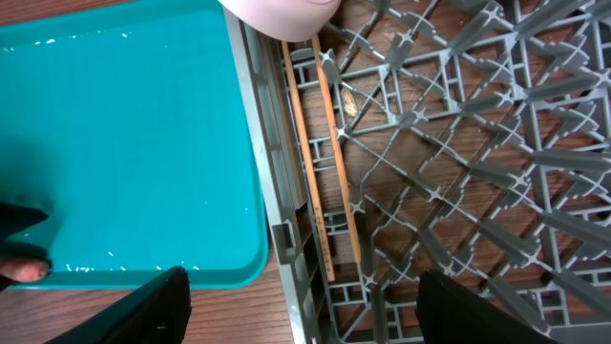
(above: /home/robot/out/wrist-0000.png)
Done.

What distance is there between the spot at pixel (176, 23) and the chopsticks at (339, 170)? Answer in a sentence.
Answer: The Euclidean distance from the spot at pixel (176, 23) to the chopsticks at (339, 170) measures 22.9cm.
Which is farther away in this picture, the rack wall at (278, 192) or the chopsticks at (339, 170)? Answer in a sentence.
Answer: Depth comparison of the rack wall at (278, 192) and the chopsticks at (339, 170): the farther is the chopsticks.
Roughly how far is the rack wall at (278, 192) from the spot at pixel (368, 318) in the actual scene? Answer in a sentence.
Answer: Going straight from the rack wall at (278, 192) to the spot at pixel (368, 318) covers 17.7cm.
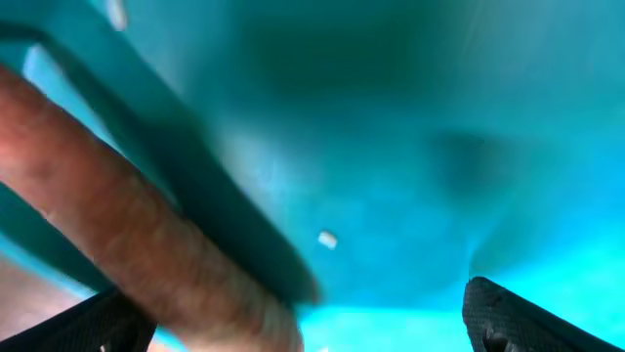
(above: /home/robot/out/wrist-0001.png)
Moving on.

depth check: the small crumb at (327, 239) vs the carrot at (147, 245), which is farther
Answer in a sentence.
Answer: As for the small crumb at (327, 239) and the carrot at (147, 245), the farther away is the small crumb.
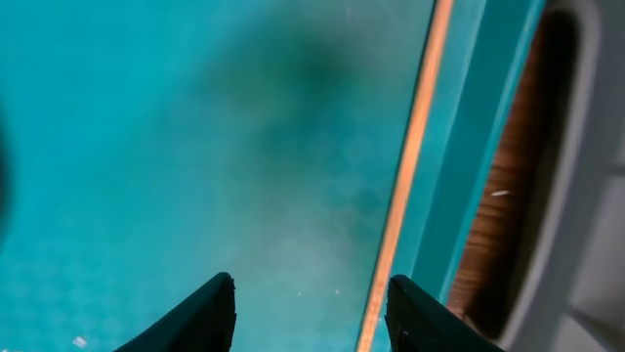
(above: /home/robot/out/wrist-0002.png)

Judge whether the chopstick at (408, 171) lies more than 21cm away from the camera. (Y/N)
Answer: N.
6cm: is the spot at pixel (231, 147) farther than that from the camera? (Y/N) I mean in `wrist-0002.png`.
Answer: Y.
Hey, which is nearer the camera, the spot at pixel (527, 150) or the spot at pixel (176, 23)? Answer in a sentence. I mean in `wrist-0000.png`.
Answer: In the comparison between the spot at pixel (527, 150) and the spot at pixel (176, 23), the closer to the camera is the spot at pixel (527, 150).
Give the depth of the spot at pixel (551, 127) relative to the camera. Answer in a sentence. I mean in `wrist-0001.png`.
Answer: The z-distance from the camera to the spot at pixel (551, 127) is 7.3cm.
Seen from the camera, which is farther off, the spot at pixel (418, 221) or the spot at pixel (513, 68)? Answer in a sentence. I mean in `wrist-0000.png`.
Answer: Of the spot at pixel (418, 221) and the spot at pixel (513, 68), the camera is farther from the spot at pixel (418, 221).
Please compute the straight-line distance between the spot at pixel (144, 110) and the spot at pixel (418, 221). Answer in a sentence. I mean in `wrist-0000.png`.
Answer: The spot at pixel (144, 110) and the spot at pixel (418, 221) are 30.9cm apart.
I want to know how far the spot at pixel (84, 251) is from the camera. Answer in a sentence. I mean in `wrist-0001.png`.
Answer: In camera coordinates, the spot at pixel (84, 251) has a depth of 6.7cm.
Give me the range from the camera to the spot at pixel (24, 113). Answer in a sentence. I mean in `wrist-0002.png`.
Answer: The distance from the camera to the spot at pixel (24, 113) is 14.8cm.
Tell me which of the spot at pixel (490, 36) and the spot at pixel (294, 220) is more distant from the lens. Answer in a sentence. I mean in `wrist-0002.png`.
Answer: Measured from the camera, the farther of the spot at pixel (490, 36) and the spot at pixel (294, 220) is the spot at pixel (294, 220).
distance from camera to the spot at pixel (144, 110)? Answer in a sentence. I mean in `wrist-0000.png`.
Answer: Looking through the camera, the spot at pixel (144, 110) is about 33.7cm away.
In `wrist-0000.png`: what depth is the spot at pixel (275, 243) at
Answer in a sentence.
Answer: The range from the camera to the spot at pixel (275, 243) is 21.9cm.
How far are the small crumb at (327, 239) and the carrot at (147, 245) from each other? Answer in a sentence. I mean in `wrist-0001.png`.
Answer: Going straight from the small crumb at (327, 239) to the carrot at (147, 245) covers 4.8cm.
